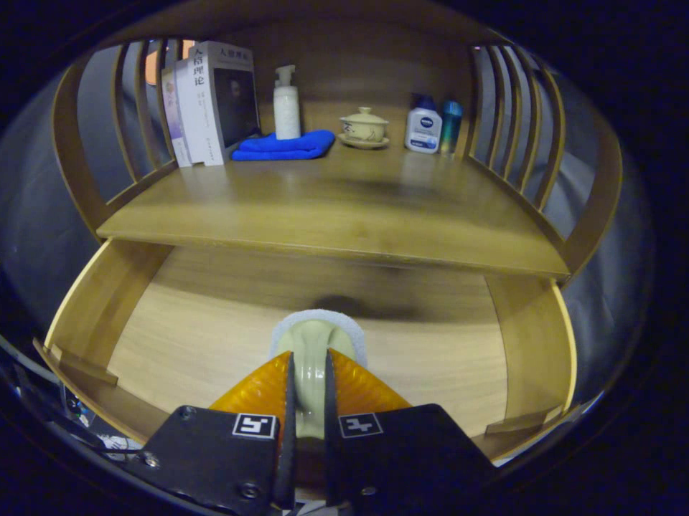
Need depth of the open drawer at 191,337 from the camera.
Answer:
around 20 cm
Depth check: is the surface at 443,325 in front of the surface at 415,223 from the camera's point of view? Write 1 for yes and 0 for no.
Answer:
0
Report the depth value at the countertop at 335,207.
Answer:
around 20 cm
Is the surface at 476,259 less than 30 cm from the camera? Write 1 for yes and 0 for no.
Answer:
1
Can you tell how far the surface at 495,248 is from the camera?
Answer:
around 17 cm
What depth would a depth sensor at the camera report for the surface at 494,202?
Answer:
around 25 cm
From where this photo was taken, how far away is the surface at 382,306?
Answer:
around 24 cm
